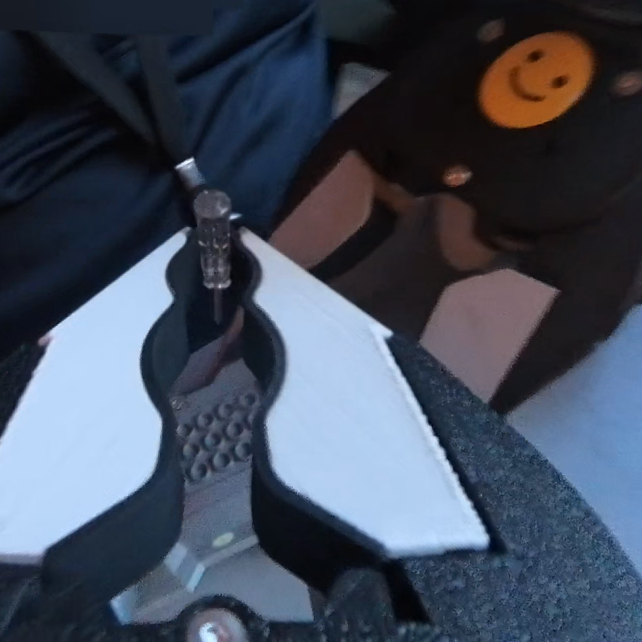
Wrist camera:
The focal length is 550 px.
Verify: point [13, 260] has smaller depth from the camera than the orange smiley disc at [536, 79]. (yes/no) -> no
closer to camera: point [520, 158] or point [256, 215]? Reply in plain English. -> Point [520, 158] is closest.
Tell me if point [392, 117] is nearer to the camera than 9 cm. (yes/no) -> no
